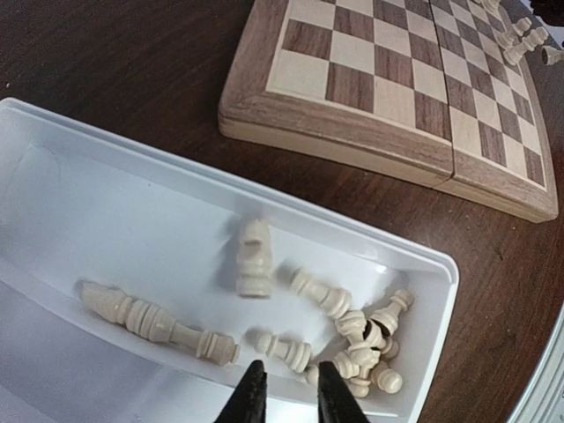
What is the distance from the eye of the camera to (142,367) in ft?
0.427

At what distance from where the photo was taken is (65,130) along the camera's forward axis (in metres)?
0.110

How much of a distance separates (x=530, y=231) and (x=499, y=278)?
0.217 ft

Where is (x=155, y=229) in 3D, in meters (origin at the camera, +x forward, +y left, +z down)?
(0.145, 0.070, 0.005)

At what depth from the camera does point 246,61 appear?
0.151 metres

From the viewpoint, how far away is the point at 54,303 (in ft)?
0.352

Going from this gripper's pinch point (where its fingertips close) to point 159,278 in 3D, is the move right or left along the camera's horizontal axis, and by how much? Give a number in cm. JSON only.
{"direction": "left", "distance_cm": 6.8}

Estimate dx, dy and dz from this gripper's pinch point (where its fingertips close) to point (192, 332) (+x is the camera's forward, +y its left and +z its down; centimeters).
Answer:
(3.8, 4.8, 0.1)

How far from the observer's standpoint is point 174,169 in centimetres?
11.8

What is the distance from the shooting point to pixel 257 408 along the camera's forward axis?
7.4 centimetres

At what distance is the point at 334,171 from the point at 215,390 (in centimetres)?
14.1

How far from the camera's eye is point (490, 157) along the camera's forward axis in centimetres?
17.7

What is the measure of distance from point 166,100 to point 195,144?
37 millimetres

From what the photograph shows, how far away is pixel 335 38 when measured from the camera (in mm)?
167

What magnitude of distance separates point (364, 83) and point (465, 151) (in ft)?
0.267

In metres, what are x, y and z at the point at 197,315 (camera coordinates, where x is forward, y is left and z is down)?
(0.141, 0.047, 0.048)

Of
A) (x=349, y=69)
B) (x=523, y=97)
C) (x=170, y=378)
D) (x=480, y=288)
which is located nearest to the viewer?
(x=170, y=378)

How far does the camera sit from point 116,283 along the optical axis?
0.135 m

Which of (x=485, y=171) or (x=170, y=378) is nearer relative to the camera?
(x=170, y=378)

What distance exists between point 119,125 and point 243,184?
0.327ft

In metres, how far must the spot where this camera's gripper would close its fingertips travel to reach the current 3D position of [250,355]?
0.057

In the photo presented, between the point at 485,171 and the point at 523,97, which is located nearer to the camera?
the point at 485,171

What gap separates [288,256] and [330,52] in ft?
0.415

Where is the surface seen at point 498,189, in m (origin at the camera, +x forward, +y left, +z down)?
(0.173, -0.146, -0.022)

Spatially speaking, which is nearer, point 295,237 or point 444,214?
point 295,237

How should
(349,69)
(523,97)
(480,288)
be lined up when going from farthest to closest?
(523,97) > (480,288) > (349,69)

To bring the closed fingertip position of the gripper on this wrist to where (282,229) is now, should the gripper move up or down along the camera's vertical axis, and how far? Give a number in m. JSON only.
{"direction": "up", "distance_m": 0.048}
